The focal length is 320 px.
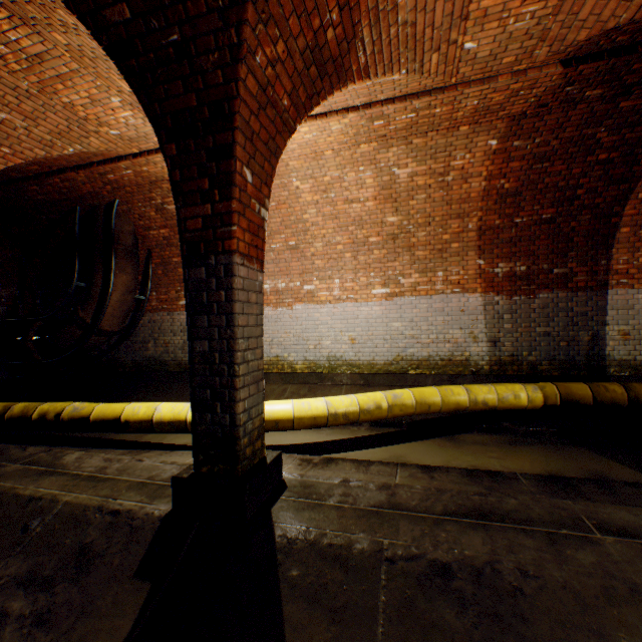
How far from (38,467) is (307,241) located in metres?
5.71

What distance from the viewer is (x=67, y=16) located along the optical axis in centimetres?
281

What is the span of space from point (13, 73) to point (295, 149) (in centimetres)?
355

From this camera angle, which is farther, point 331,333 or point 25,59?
point 331,333

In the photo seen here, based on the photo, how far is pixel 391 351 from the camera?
6.96 m

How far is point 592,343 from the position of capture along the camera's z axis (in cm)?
598

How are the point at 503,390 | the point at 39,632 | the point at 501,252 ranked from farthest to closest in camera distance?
the point at 501,252
the point at 503,390
the point at 39,632

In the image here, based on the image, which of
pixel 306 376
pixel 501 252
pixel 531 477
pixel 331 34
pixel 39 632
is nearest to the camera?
pixel 39 632

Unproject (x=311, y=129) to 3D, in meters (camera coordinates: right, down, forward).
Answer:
(-0.14, -2.87, 4.82)

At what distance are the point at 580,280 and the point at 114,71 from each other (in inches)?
308

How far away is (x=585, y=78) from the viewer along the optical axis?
13.0 feet

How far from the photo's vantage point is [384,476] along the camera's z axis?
342 cm

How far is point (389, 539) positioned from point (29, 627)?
2.08 m

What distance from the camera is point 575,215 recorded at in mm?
5812

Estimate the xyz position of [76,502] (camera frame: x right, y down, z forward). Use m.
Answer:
(-1.92, 1.43, 2.53)

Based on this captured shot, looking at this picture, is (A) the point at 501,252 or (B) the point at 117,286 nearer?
(A) the point at 501,252

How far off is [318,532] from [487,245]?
6103 mm

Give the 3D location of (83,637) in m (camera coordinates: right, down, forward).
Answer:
(-1.26, 1.68, 1.70)

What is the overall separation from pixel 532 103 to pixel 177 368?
8.88 m

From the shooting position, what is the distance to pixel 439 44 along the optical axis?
137 inches

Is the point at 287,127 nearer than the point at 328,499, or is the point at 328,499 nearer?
the point at 328,499

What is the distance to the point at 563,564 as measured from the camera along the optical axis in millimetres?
1729

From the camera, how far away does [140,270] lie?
855 cm
